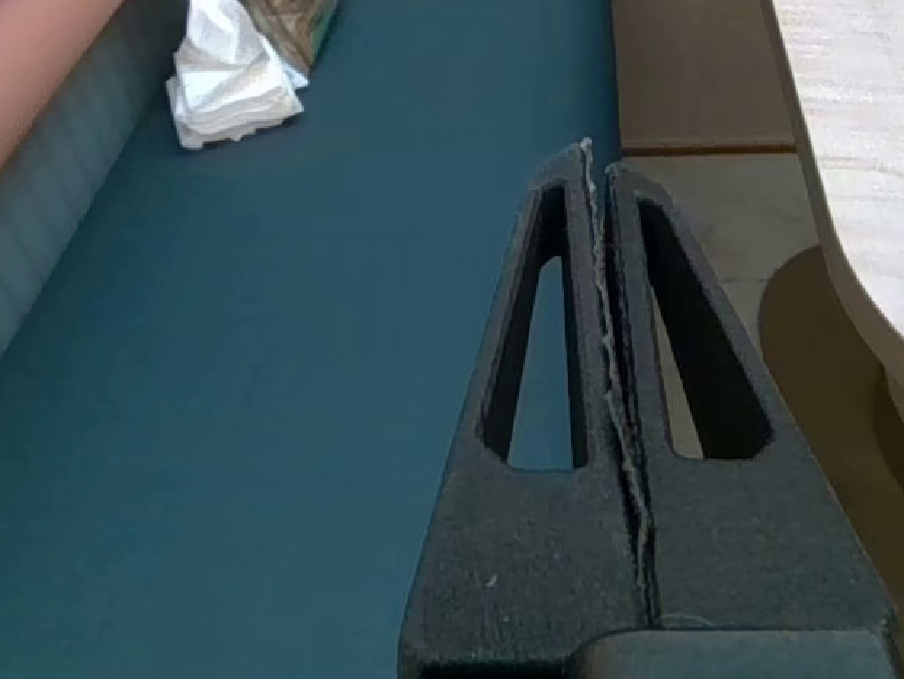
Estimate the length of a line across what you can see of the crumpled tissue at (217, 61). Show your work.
True size ≈ 13.8 cm
Endpoints: (175, 56), (292, 70)
Size in pixels = √((292 - 175)² + (70 - 56)²) = 118 px
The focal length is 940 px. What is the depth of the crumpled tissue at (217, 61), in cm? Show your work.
Distance = focal length × true size / size in pixels = 940 × 13.8 / 118 = 109.9 cm
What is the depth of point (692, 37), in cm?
163.4
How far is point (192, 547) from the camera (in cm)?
66.0
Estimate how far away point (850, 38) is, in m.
0.502
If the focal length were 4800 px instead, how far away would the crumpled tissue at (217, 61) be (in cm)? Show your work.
Distance = focal length × true size / size in pixels = 4800 × 13.8 / 118 = 561.4 cm
